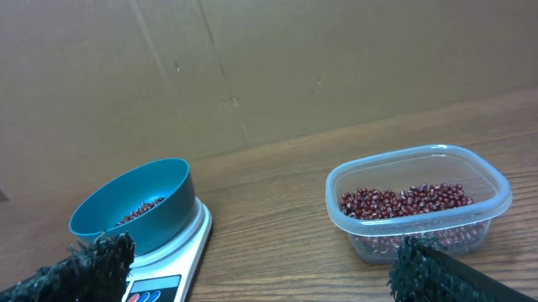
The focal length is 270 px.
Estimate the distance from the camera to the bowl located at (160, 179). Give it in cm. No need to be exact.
46
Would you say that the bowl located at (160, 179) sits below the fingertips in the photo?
no
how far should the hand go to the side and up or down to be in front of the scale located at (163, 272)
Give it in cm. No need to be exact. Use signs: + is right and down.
-13, +21
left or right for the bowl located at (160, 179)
left
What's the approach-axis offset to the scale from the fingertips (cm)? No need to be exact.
17
